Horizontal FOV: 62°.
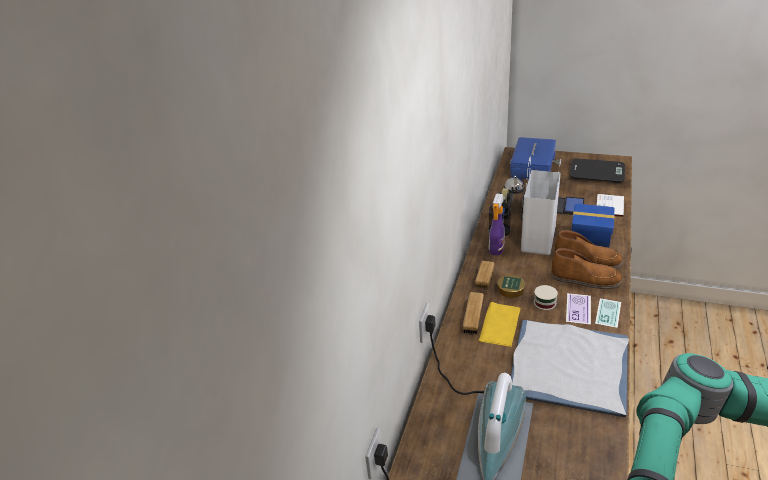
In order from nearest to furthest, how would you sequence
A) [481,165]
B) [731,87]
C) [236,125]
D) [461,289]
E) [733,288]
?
[236,125], [461,289], [481,165], [731,87], [733,288]

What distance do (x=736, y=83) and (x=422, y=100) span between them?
1.847 meters

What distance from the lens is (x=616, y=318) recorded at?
198.8 centimetres

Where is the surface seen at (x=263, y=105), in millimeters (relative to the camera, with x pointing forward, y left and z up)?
(811, 152, 170)

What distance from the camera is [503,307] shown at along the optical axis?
6.773 feet

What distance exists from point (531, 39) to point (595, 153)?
0.633m

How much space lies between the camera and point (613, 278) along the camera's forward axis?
2.090 m

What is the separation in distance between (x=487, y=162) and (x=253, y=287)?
6.398 ft

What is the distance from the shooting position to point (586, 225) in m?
2.245

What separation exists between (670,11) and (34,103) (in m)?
2.723

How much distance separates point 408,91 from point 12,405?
109.2 centimetres

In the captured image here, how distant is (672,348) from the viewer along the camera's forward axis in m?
3.091

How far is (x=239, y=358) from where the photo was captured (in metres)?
0.828

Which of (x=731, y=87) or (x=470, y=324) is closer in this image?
(x=470, y=324)

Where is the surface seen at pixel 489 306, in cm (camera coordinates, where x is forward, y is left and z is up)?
(207.0, -34.0, -21.4)

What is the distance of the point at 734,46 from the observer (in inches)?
103.80

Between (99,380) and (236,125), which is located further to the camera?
(236,125)

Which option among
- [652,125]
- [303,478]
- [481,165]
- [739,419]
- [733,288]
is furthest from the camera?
[733,288]

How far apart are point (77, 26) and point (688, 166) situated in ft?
9.757

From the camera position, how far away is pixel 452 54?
5.907 feet

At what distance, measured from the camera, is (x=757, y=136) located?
2.807 m

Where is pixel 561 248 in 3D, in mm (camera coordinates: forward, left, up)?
(2140, -591, -28)

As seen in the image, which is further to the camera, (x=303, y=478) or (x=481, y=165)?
(x=481, y=165)
